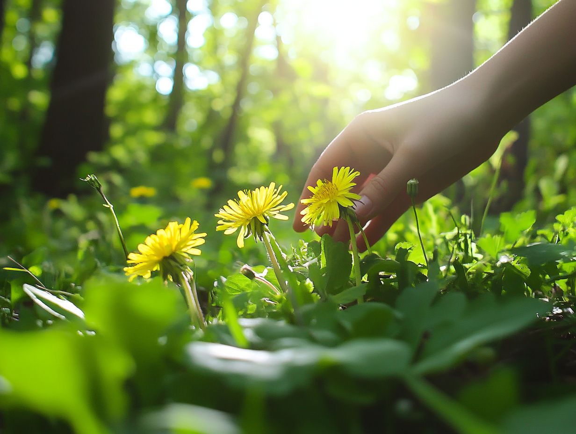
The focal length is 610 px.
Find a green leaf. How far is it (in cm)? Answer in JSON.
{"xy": [476, 329], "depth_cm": 33.4}
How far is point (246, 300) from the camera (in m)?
0.45
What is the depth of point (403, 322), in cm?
36.3
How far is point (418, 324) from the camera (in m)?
0.35
